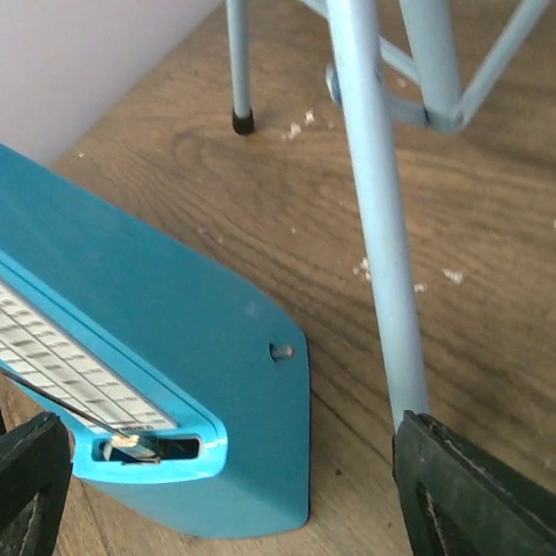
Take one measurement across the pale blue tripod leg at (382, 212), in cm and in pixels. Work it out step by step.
True size ≈ 1.2 cm
Edges: (360, 215), (402, 210)
Size in pixels = √((402 - 360)² + (215 - 210)²) = 42 px
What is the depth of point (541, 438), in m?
0.173
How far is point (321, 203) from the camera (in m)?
0.308
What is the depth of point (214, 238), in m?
0.345
